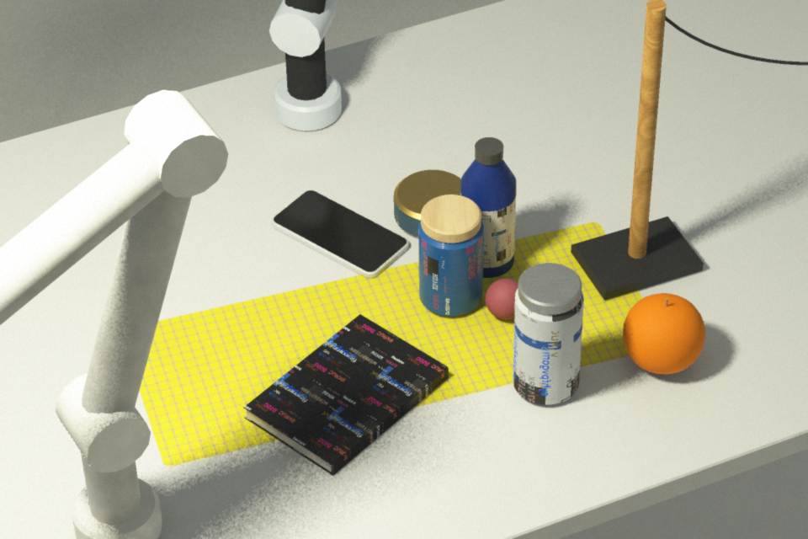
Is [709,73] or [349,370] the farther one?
[709,73]

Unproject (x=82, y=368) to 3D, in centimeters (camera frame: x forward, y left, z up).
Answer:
(234.9, 33.3, -10.2)

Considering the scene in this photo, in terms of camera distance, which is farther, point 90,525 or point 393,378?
point 393,378

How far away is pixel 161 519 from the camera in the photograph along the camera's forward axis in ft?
7.150

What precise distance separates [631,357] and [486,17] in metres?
0.629

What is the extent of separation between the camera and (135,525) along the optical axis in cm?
214.7

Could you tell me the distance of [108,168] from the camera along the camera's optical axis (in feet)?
6.179

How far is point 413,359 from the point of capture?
7.645 feet

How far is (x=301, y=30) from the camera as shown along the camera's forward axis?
8.301 ft

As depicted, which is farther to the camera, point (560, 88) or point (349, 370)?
point (560, 88)

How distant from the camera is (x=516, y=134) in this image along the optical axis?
2.617 m

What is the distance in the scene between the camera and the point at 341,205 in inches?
99.13

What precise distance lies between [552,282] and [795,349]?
300mm

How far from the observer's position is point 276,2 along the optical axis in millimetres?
4277

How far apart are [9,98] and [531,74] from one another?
5.337ft

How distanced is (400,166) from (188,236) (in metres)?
0.259

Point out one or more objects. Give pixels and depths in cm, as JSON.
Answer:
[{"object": "ball", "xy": [502, 298], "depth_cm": 236.5}, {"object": "phone", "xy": [340, 233], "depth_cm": 248.3}]

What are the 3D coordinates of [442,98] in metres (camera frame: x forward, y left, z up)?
(2.668, -0.045, 0.201)
